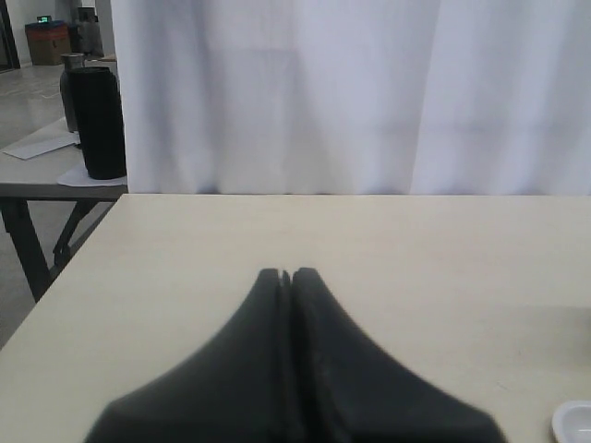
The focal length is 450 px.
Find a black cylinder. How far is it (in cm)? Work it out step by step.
Position in the image: (93, 85)
Edge pixels: (90, 67), (110, 178)
Span in pixels = sqrt((110 - 90)^2 + (178 - 67)^2) = 113 px
Physical span ≈ 18.3 cm
Distance from the camera = focal length * physical span / span in pixels = 450 * 18.3 / 113 = 72.9 cm
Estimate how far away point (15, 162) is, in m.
0.835
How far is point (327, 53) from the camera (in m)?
0.615
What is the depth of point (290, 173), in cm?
69.7
